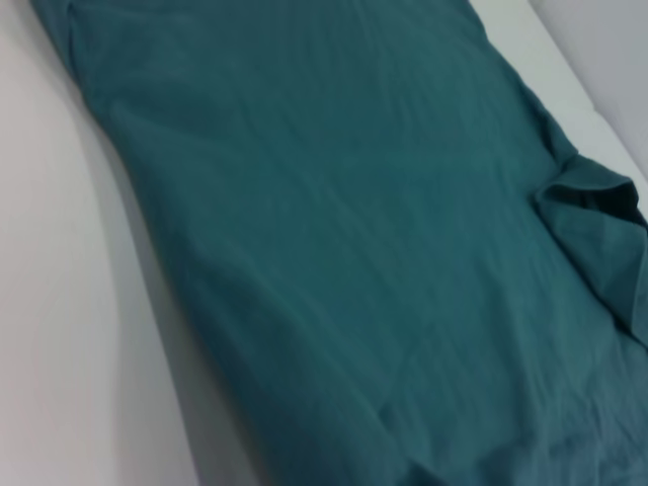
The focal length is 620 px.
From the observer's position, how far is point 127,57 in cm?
26.6

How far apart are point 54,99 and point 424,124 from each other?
264 mm

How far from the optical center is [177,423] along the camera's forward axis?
20.0 centimetres

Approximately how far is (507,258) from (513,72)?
29.6 centimetres

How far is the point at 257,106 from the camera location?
12.21 inches

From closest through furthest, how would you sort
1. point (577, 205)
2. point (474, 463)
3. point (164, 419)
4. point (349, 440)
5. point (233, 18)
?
point (164, 419) < point (349, 440) < point (474, 463) < point (233, 18) < point (577, 205)

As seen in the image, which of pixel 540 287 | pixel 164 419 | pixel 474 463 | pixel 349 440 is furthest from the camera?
pixel 540 287

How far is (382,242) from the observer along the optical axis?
1.044ft

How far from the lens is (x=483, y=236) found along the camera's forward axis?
399 millimetres

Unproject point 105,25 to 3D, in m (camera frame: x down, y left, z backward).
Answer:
(-0.095, 0.091, -0.268)

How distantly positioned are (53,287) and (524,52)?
0.707 m

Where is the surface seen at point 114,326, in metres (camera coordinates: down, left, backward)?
(0.026, 0.066, -0.203)

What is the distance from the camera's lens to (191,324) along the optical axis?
0.220 m

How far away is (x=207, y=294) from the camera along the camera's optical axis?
22.4 centimetres

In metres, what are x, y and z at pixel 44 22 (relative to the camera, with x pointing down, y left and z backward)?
(-0.091, 0.110, -0.251)

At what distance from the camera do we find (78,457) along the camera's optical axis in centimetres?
17.6

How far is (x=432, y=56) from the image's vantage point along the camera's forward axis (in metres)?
0.514

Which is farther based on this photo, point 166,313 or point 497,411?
point 497,411

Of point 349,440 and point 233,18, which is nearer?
point 349,440

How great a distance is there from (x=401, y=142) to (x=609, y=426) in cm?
21.5

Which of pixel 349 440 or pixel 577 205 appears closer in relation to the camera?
pixel 349 440

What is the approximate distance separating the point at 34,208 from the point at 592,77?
86.8cm

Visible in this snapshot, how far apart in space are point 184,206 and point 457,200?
0.216 meters
